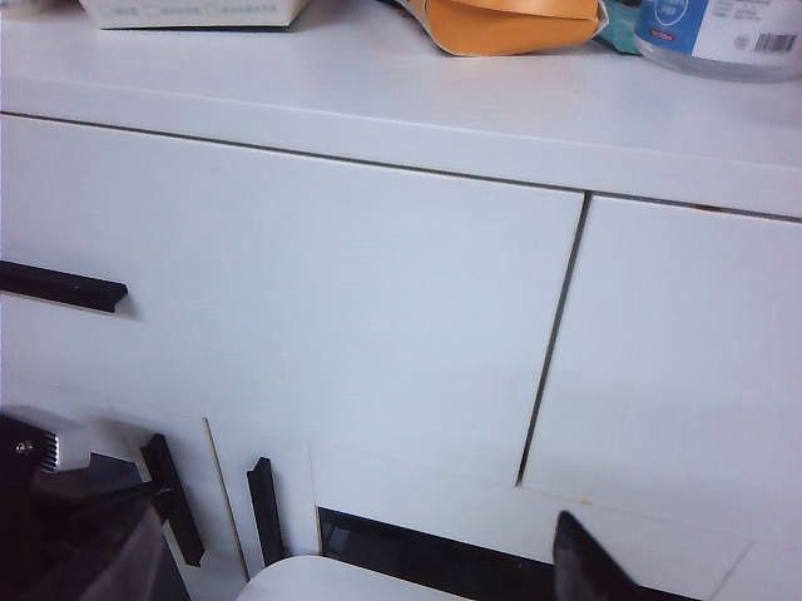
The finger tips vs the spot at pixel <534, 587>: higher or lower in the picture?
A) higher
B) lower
A
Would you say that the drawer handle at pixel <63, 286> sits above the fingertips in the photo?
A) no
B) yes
B
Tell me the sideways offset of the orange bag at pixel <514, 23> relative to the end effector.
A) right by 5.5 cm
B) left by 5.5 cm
A
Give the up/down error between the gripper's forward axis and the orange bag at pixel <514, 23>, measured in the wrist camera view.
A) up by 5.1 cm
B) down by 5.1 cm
A
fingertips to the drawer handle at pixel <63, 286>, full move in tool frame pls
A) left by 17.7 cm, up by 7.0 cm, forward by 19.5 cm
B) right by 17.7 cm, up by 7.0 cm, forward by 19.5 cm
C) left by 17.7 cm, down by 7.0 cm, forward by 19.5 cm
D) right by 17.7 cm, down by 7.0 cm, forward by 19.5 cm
C
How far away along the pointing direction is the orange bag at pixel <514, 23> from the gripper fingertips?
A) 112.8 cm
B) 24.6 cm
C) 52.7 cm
B
